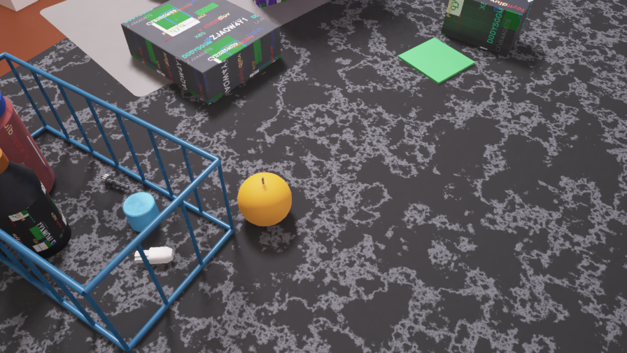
The plug @ (156, 255) or the tile @ (436, 60): which one is farther away from the camera?
My answer is the tile.
Find the real distance, not the image one, between pixel (159, 251) and the plug @ (156, 255).
Approximately 0.5 centimeters.
What is the depth separation between pixel (274, 97) and pixel (155, 1), the farther of the two?
17.1 centimeters, approximately.
depth of the cylinder @ (140, 210)
About 51.7 centimeters from the camera.
